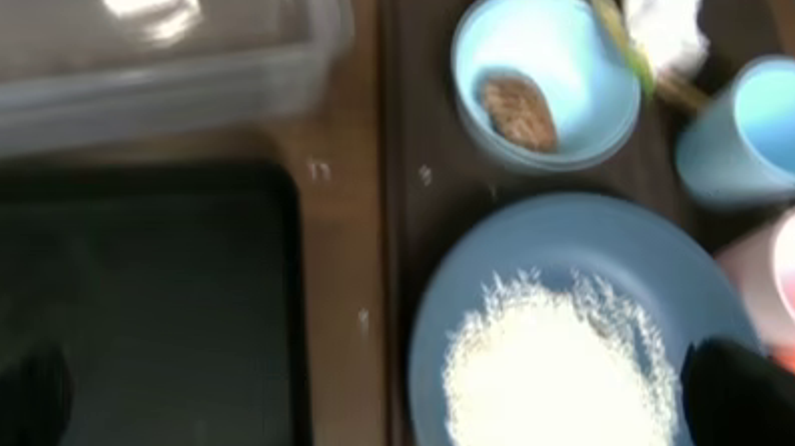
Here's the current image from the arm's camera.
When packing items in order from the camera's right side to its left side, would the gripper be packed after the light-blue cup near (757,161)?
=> yes
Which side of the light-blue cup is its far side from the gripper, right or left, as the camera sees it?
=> right
